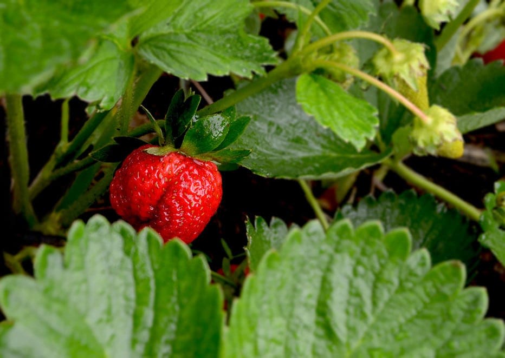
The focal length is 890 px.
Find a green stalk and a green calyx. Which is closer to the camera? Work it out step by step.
Green stalk: pixel (109, 170), depth ≈ 31.1 cm
Green calyx: pixel (186, 134), depth ≈ 27.6 cm
Compare the depths: 27.6 < 31.1
Closer: green calyx
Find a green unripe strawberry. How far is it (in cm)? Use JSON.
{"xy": [437, 134], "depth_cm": 31.7}
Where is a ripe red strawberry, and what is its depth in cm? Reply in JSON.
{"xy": [166, 193], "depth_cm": 28.5}
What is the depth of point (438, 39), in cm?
43.3
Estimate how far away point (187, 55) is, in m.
0.286
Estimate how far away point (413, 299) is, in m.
0.254
